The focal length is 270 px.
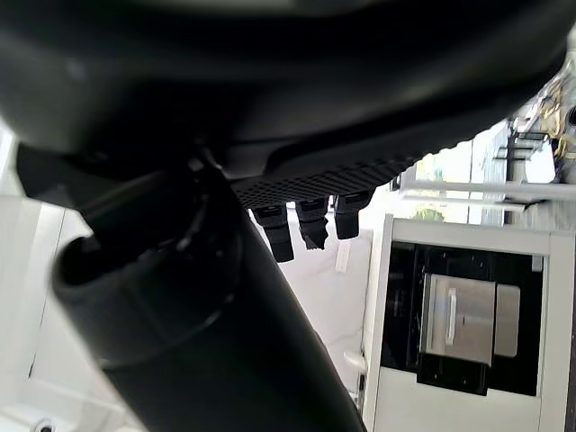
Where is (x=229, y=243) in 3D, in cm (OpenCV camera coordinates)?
(-1.3, 0.4, 6.2)

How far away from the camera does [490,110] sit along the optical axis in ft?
0.209

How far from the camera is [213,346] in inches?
2.38

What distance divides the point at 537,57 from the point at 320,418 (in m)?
0.098

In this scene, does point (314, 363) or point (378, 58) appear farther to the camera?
point (314, 363)

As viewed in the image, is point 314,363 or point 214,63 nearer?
point 214,63

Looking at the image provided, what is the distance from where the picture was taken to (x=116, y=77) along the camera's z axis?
4.3cm

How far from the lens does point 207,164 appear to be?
6.1 centimetres

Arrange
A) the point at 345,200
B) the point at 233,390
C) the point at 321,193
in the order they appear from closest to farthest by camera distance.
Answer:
the point at 233,390 → the point at 321,193 → the point at 345,200

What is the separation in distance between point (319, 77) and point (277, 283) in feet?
0.161

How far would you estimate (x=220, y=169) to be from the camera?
6.6 centimetres

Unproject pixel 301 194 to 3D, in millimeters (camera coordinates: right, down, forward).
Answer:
(5, -12, 107)

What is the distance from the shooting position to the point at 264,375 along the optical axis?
66 mm

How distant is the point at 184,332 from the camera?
0.057 m

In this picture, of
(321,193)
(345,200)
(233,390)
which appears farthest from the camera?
(345,200)

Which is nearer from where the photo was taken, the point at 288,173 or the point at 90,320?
the point at 90,320

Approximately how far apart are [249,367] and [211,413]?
0.046 feet

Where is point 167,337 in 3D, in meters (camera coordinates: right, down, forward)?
(-0.025, 0.023, 0.057)

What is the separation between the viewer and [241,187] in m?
0.088

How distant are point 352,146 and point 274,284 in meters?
0.040

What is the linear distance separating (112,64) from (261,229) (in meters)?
0.131

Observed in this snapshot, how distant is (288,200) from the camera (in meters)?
0.118

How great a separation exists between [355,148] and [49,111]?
0.201 ft
